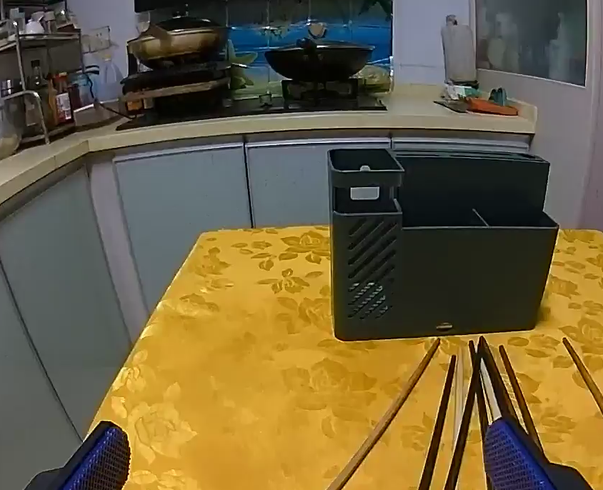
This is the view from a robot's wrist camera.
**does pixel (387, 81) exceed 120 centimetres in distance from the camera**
yes

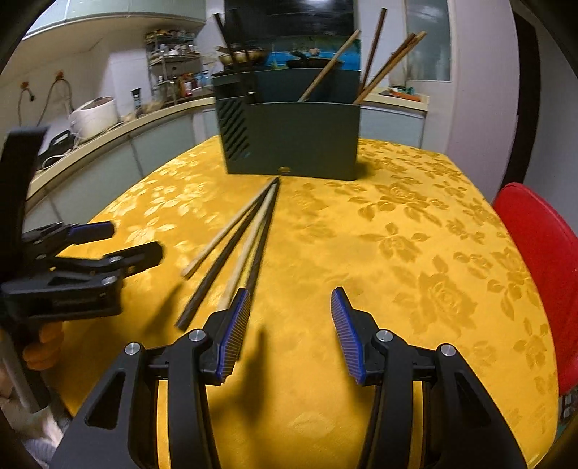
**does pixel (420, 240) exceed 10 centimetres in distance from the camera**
yes

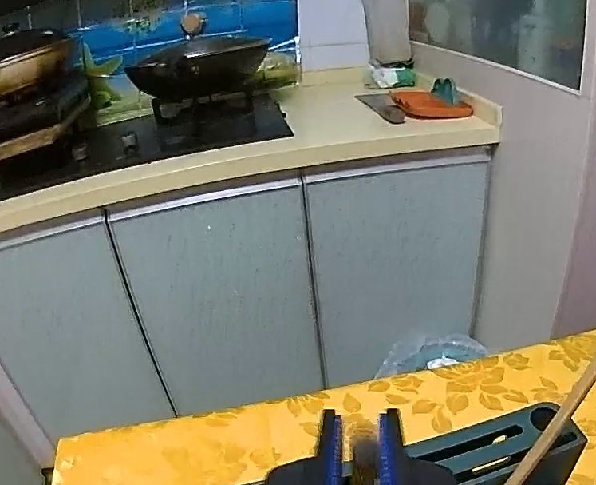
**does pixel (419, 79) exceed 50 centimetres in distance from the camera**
yes

